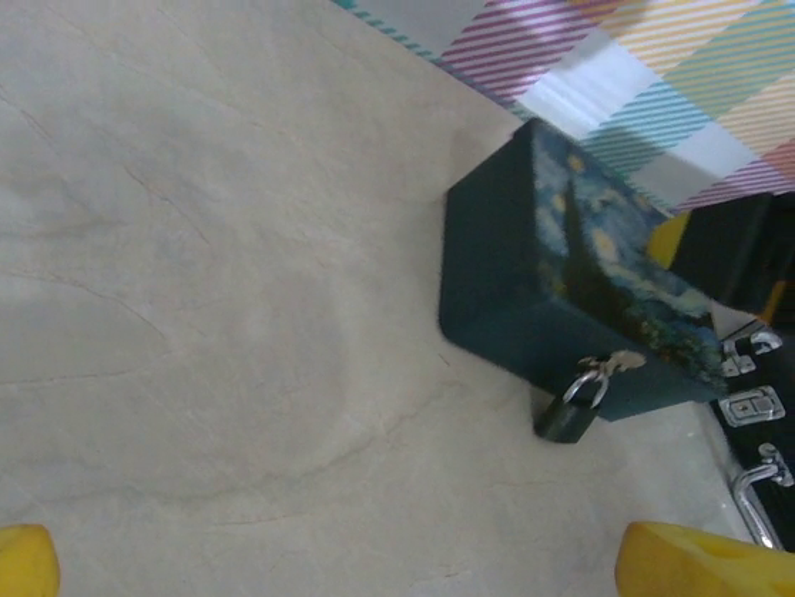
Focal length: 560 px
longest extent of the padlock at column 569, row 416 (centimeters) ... 5
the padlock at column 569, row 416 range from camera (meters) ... 0.33
